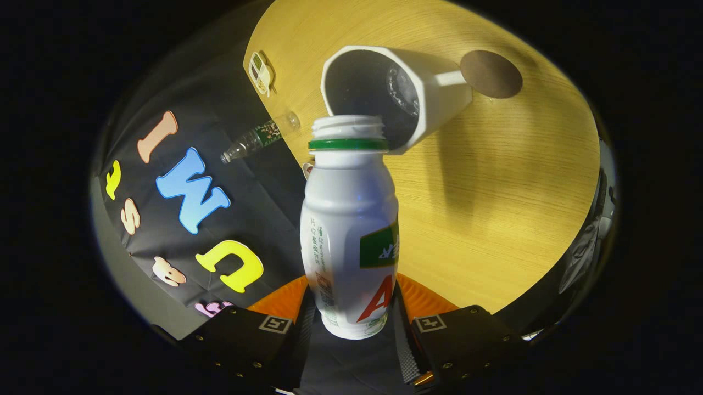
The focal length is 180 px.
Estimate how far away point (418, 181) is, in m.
0.241
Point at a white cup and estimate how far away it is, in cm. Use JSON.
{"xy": [345, 83], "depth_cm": 10.7}
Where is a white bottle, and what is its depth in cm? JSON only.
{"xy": [350, 237], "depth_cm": 7.6}
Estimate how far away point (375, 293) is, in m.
0.089
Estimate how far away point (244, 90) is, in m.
0.562
